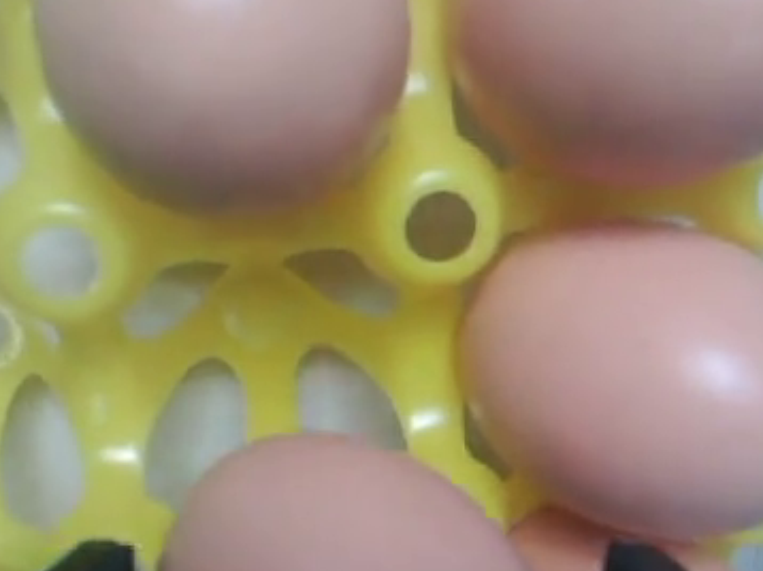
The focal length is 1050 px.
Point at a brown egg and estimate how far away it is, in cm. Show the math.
Location: (224, 35)
Endpoints: (39, 40), (408, 40)
Apparent size = 408 - 39 = 369 px
Real size ≈ 3.8 cm
Distance = focal length × real size / apparent size = 1050 × 3.8 / 369 = 10.8 cm
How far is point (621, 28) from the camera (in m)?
0.113
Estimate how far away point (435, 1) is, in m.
0.136
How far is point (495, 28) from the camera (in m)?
0.126
